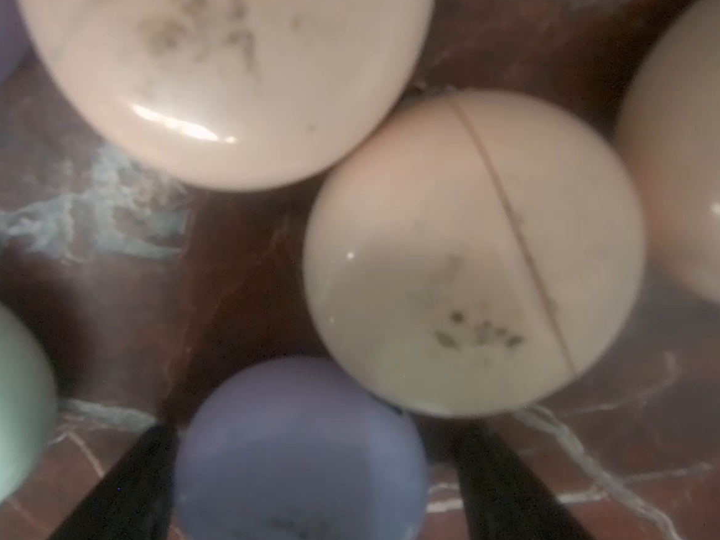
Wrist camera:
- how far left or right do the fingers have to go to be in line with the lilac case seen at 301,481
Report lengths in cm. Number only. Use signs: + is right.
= -0.3
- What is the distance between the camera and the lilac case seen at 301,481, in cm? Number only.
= 7.4
